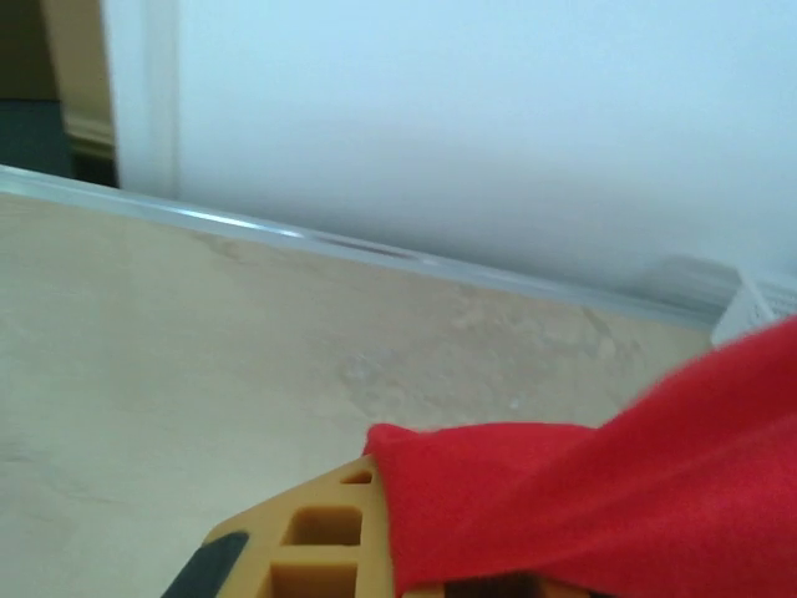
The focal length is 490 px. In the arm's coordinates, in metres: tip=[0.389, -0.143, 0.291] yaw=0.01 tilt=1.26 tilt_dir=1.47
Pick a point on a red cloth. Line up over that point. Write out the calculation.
Red cloth: pixel (668, 501)
Spot straight below the gripper: below the image
Gap right in the image: about 0.018 m
Gap up in the image: about -0.019 m (measured in the arm's xy plane; from this camera angle, the point appears above the landing spot)
Image right, in the arm's axes = (cos(yaw), sin(yaw)) = (cos(0.01), sin(0.01)) = (1.000, 0.010)
Image up, in the arm's axes = (-sin(yaw), cos(yaw)) = (-0.010, 1.000)
Move = gap right * image right + gap up * image up = 0.018 * (1.000, 0.010) + (-0.019) * (-0.010, 1.000) = (0.018, -0.019) m
New position = tip + move = (0.389, -0.143) + (0.018, -0.019) = (0.407, -0.162) m
Length of the move = sqrt(0.018^2 + (-0.019)^2) = 0.026 m
Already lined up (within 0.02 m)? 0.026 >= 0.02, so no
